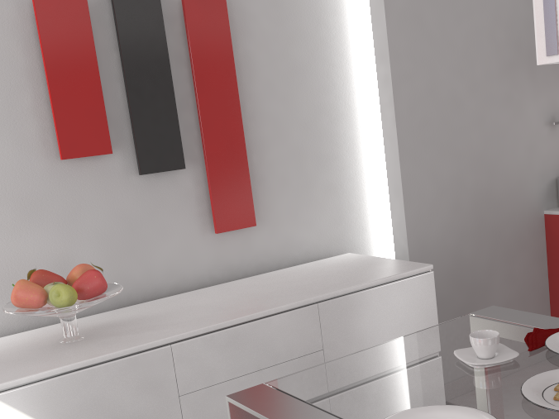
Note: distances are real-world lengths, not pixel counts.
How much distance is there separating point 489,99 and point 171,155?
1.77 metres

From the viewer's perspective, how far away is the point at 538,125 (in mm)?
4086

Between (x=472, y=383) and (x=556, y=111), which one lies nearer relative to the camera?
(x=472, y=383)

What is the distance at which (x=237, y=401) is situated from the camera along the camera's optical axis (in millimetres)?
1469

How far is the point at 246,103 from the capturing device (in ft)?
11.1

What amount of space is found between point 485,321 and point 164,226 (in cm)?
174

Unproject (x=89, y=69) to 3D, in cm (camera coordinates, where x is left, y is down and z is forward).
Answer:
(73, -54, 295)

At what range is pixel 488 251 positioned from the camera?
3918 millimetres

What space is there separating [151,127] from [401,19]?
1.34 m

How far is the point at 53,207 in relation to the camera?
2.95m

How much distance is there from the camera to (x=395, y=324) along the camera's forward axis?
118 inches

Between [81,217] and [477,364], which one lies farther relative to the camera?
[81,217]

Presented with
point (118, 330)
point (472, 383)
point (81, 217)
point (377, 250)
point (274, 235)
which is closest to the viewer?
point (472, 383)

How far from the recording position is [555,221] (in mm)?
4079

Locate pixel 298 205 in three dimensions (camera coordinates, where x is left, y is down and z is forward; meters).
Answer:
(-0.09, -0.02, 3.53)

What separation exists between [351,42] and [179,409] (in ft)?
6.65

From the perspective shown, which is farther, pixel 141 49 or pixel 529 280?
pixel 529 280

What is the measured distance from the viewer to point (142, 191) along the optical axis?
3136 millimetres

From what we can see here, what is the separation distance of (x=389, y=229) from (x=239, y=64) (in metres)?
1.16

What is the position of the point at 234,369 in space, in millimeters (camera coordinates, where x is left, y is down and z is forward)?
(161, 573, 2611)

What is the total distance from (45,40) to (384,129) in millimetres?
1611

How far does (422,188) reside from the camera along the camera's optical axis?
3.66 m

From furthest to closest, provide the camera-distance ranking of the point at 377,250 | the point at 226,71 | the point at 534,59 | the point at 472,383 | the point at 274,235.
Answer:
the point at 534,59 → the point at 377,250 → the point at 274,235 → the point at 226,71 → the point at 472,383
